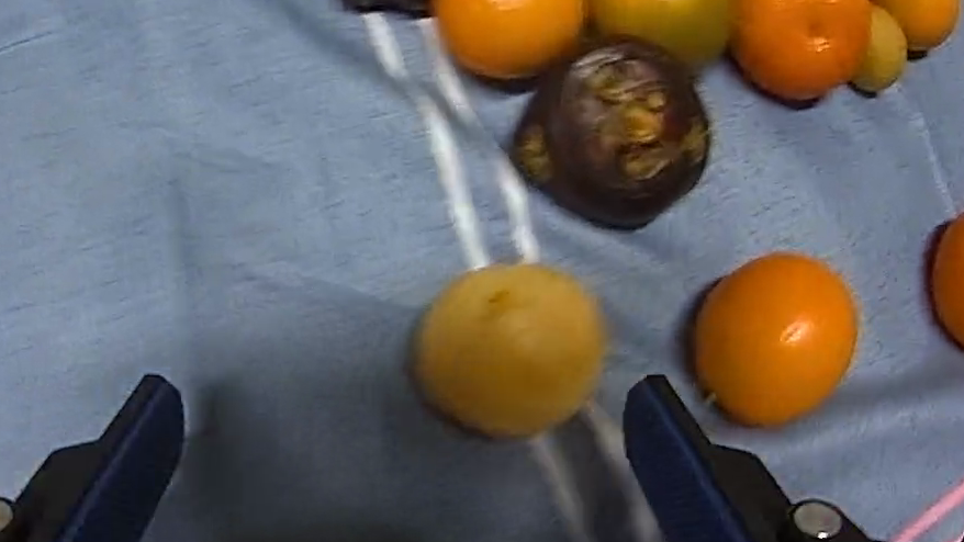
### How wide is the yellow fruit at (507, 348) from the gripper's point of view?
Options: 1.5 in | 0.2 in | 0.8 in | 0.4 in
1.5 in

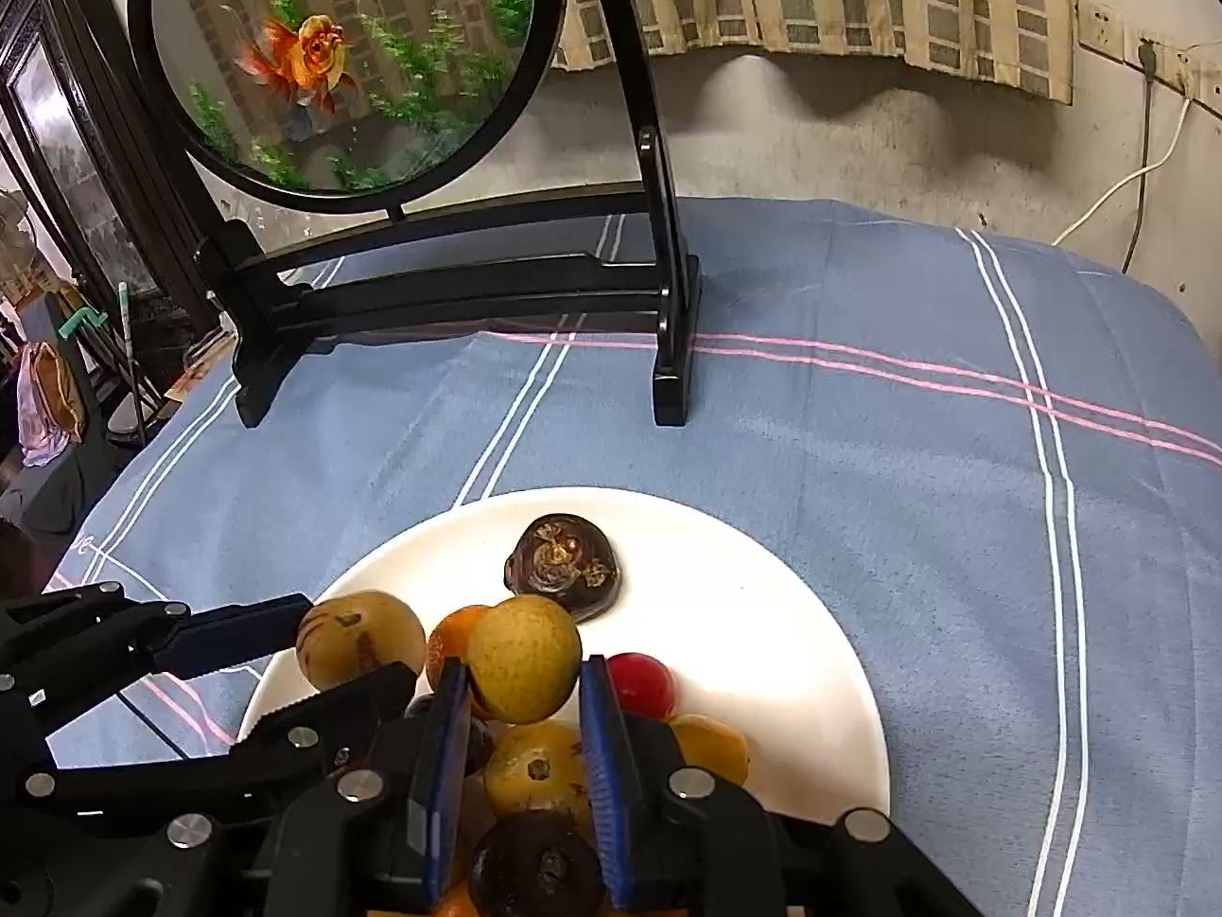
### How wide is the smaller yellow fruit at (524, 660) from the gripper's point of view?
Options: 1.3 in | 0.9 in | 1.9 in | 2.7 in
0.9 in

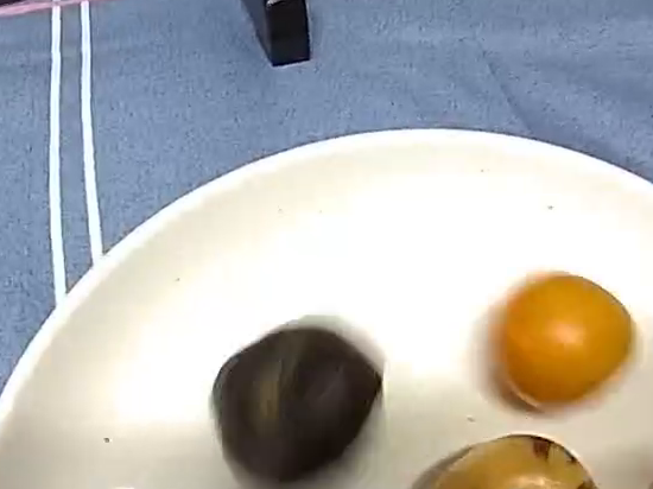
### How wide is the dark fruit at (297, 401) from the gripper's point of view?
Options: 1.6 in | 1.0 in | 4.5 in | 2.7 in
1.6 in

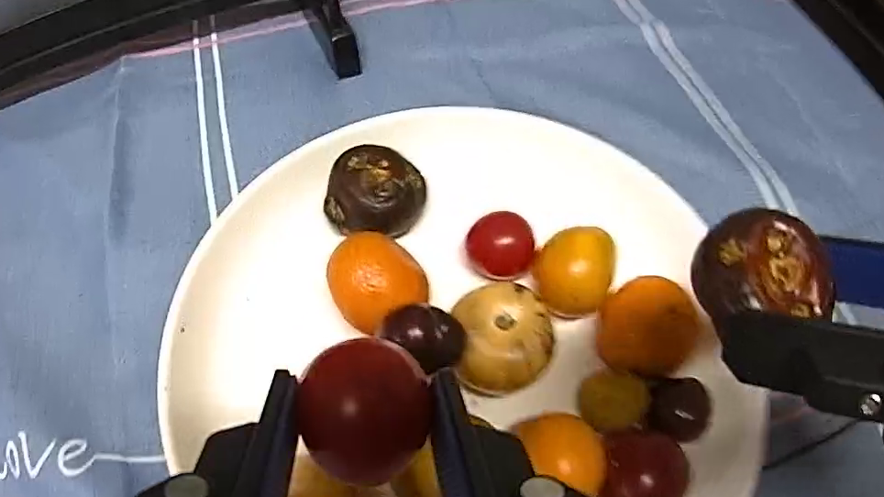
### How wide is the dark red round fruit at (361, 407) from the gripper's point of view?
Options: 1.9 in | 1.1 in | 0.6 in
1.1 in

